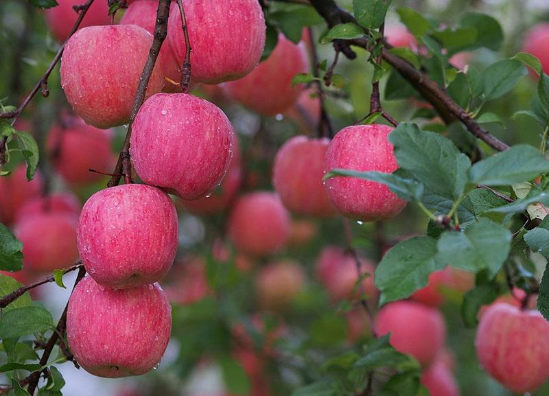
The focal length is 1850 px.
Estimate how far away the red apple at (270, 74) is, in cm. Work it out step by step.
Edge pixels: (238, 102), (302, 43)
Physical size ≈ 8.5 cm
Size in pixels = sqrt((302 - 238)^2 + (102 - 43)^2) = 87 px
Depth = focal length * physical size / size in pixels = 1850 * 8.5 / 87 = 180.7 cm
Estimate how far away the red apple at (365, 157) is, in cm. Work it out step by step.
Edge pixels: (365, 124), (365, 221)
Physical size ≈ 7.8 cm
Size in pixels = 221 - 124 = 97 px
Depth = focal length * physical size / size in pixels = 1850 * 7.8 / 97 = 148.8 cm
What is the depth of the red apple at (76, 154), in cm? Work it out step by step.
Edge pixels: (48, 147), (112, 147)
Physical size ≈ 7.6 cm
Size in pixels = 112 - 48 = 64 px
Depth = focal length * physical size / size in pixels = 1850 * 7.6 / 64 = 219.7 cm
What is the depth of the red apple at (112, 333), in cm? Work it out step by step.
Edge pixels: (66, 326), (171, 326)
Physical size ≈ 8.1 cm
Size in pixels = 171 - 66 = 105 px
Depth = focal length * physical size / size in pixels = 1850 * 8.1 / 105 = 142.7 cm
